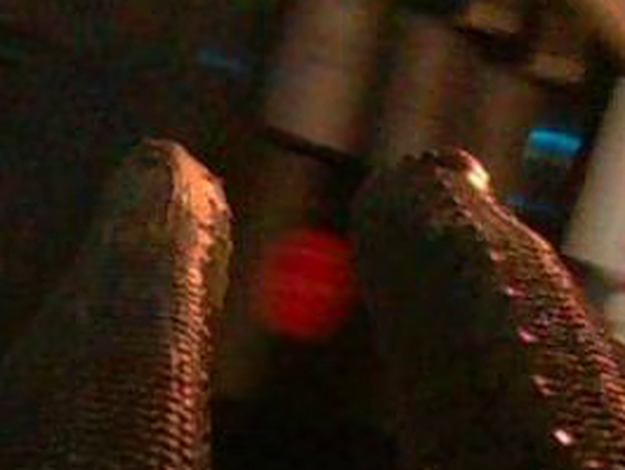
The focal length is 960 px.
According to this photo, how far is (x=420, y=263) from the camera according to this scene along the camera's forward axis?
0.271ft

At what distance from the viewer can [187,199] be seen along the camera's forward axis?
0.09 metres

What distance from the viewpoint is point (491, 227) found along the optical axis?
0.08m

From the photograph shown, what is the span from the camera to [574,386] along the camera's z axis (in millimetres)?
67

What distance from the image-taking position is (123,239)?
7.9 cm

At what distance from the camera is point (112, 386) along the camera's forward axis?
65 millimetres

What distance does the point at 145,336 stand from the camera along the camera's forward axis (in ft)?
0.22

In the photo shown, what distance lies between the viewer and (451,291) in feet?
0.25
